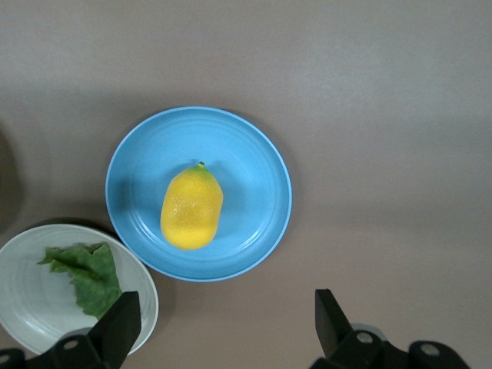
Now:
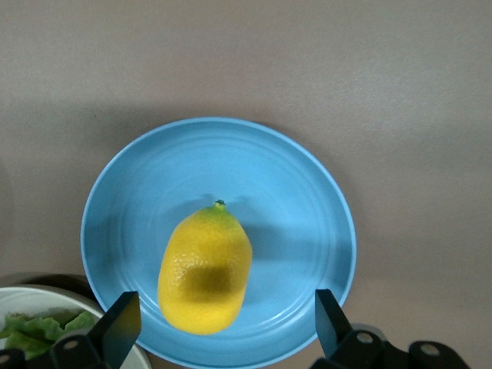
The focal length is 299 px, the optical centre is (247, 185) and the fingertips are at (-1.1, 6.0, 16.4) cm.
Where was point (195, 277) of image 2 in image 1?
[186, 208]
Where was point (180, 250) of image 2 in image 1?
[176, 192]
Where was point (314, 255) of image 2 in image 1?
[265, 201]
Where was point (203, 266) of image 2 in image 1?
[191, 202]
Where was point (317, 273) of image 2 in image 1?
[268, 213]
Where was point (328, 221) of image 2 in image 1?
[275, 178]
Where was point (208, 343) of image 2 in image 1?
[194, 264]
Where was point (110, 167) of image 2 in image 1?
[125, 140]
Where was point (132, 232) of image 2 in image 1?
[140, 186]
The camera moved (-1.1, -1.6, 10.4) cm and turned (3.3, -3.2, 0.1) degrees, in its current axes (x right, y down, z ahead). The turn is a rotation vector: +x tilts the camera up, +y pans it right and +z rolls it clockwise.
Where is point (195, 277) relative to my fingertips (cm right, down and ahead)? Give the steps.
Match in image 1: (186, 208)
Lens distortion: small
Without the rotation = (186, 208) rotated by (-3.3, 3.2, -0.1) degrees = (203, 225)
Parallax in y = 225 - 277 = -52 px
Pixels from centre = 225 - 185 = 40 px
Depth = (focal length * move down - pixels from centre * move ahead) / parallax = (299 * (-1.6) - 40 * 10.4) / (-52) = (-478.4 - 416) / (-52) = -894.4 / (-52) = 17.2 cm
Right of the camera = (x - centre x) * depth / focal length = (195 - 247) * 17.2 / 299 = -3.0 cm
Down from the camera = (y - centre y) * depth / focal length = (277 - 185) * 17.2 / 299 = 5.3 cm
From the fingertips = (right, down, depth) - fingertips = (-3.0, 5.3, 17.2) - (-1.1, 6.0, 16.4) = (-1.9, -0.7, 0.8) cm
Between the fingers? maybe
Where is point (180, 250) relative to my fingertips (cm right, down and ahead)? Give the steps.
Match in image 1: (176, 192)
Lens distortion: small
Without the rotation = (176, 192) rotated by (-3.3, 3.2, -0.1) degrees = (193, 209)
Parallax in y = 209 - 250 = -41 px
Pixels from centre = 209 - 185 = 24 px
Depth = (focal length * move down - pixels from centre * move ahead) / parallax = (299 * (-1.6) - 24 * 10.4) / (-41) = (-478.4 - 249.6) / (-41) = -728 / (-41) = 17.8 cm
Right of the camera = (x - centre x) * depth / focal length = (180 - 247) * 17.8 / 299 = -4.0 cm
Down from the camera = (y - centre y) * depth / focal length = (250 - 185) * 17.8 / 299 = 3.9 cm
From the fingertips = (right, down, depth) - fingertips = (-4.0, 3.9, 17.8) - (-1.1, 6.0, 16.4) = (-2.9, -2.1, 1.4) cm
Between the fingers? no
